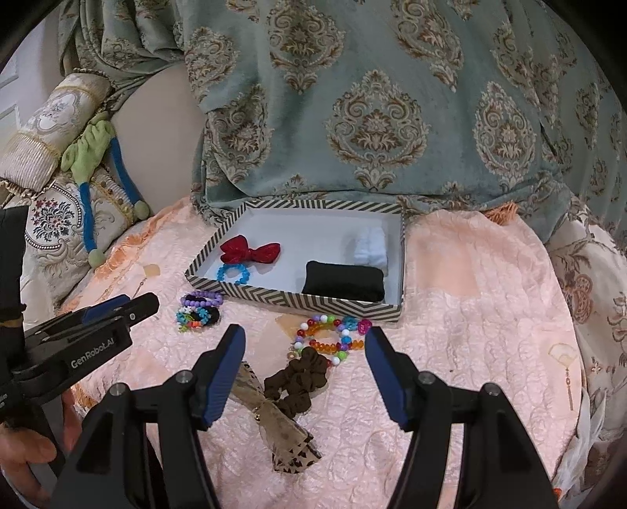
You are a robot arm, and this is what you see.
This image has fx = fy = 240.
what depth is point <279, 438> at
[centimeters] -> roughly 16.8 cm
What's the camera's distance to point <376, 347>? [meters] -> roughly 0.100 m
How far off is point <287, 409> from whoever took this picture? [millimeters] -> roughly 195 mm
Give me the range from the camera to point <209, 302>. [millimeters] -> roughly 326 mm
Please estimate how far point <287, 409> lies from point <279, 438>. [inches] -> roughly 1.2 in
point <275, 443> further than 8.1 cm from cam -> yes
